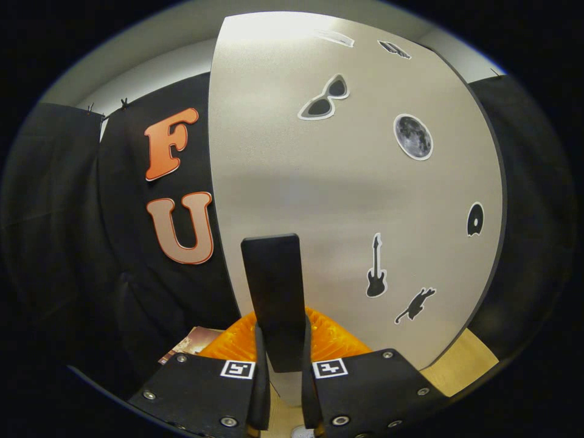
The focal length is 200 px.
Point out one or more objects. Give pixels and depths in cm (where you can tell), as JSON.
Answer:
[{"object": "flat black handle", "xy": [274, 274], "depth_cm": 9.8}, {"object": "pale grey shoe cabinet door", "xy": [328, 194], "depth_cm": 13.4}, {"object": "brownish printed sheet", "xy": [194, 342]}]

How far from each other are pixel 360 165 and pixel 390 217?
49 millimetres

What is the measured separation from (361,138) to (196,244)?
0.667 metres

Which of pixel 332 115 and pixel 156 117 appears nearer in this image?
pixel 332 115

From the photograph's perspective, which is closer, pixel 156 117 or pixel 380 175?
pixel 380 175

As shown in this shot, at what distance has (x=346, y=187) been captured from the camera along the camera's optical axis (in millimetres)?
133

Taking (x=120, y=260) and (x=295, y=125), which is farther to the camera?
(x=120, y=260)

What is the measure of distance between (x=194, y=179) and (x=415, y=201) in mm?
656

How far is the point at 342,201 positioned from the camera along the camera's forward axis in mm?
135

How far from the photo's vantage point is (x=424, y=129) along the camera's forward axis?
0.405 feet

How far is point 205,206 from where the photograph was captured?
1.997 ft

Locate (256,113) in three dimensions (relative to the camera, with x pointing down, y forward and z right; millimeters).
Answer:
(-87, 123, -25)

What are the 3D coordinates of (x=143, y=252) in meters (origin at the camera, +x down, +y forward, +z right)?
(0.161, 0.682, -0.642)

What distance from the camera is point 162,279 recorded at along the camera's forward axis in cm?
70.3

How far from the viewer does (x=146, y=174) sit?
618 mm

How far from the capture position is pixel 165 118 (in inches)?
23.38

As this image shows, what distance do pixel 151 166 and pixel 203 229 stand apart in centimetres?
37.4

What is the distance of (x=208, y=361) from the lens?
0.199 ft
